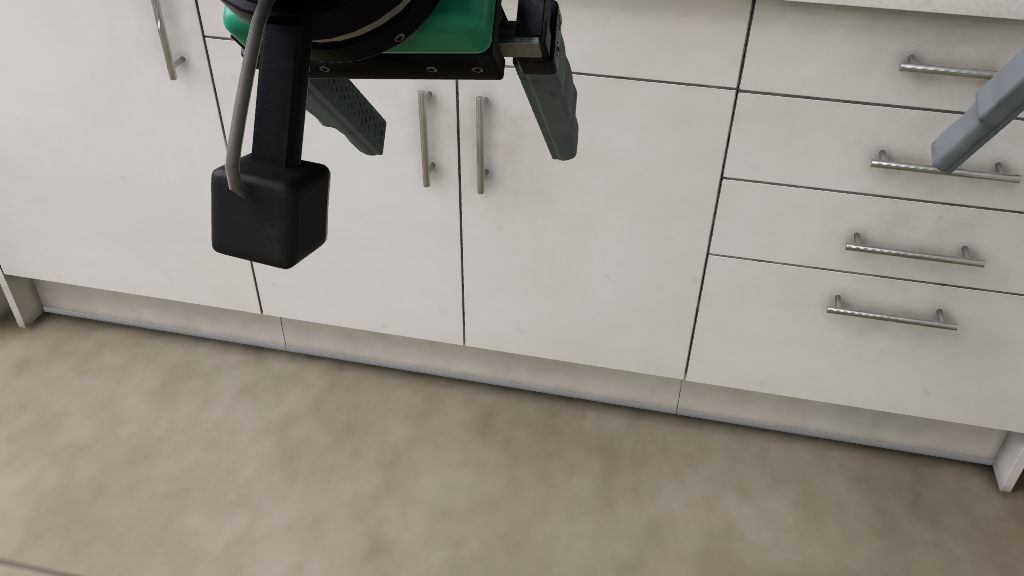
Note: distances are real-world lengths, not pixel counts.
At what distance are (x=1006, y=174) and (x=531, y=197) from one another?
703mm

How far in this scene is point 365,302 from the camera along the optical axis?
1.656 m

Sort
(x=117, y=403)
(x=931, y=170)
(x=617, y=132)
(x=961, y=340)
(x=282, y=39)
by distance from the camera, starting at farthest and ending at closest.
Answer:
(x=117, y=403), (x=961, y=340), (x=617, y=132), (x=931, y=170), (x=282, y=39)

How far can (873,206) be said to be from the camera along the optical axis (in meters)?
1.308

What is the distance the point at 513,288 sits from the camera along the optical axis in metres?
1.556

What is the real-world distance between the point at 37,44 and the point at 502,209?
0.851 meters

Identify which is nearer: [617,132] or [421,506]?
[617,132]

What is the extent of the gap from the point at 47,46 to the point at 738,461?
4.780 feet

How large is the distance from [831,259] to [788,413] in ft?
1.370

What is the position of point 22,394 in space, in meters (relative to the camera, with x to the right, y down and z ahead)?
(-1.013, 0.220, 1.760)

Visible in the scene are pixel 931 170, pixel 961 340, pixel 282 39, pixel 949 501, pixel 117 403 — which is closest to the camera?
pixel 282 39

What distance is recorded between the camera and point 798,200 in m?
1.329

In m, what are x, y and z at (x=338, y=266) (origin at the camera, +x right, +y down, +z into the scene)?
(-0.330, -0.041, 1.616)

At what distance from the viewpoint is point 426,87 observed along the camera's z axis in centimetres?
135.4

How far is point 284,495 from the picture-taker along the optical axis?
1.560 metres

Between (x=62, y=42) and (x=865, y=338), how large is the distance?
1463mm

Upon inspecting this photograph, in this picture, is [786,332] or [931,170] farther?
[786,332]

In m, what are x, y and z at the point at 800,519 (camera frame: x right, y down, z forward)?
(0.520, 0.417, 1.531)

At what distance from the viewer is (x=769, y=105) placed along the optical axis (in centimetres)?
125.0

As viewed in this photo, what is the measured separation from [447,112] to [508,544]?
0.744 meters

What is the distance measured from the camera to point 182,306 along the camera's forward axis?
1.869 meters

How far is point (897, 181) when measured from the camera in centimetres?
127.6

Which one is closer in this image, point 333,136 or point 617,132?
point 617,132
